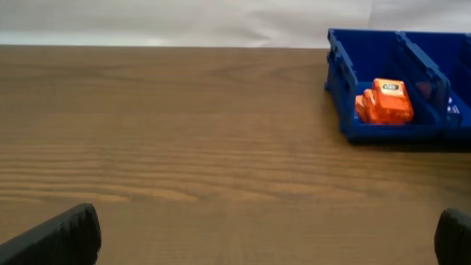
* **fingertip-to-orange box at (393,102) distance:** 331 mm.
